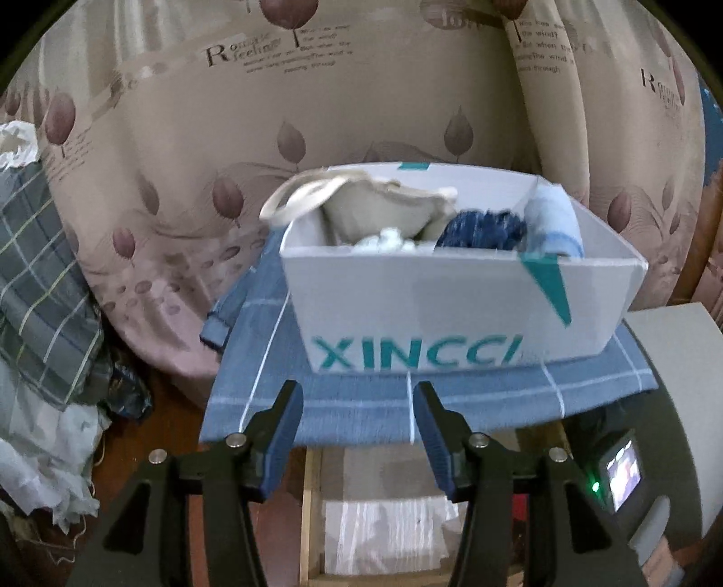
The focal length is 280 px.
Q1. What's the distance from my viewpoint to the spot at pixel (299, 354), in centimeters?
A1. 24.3 cm

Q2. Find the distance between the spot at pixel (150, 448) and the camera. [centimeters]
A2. 59.4 cm

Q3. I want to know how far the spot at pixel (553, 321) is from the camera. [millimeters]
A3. 170 mm

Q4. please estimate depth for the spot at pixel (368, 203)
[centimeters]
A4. 23.0 cm

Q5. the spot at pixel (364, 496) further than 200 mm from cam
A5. Yes

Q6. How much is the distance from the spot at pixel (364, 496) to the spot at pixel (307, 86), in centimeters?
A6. 62.6 cm

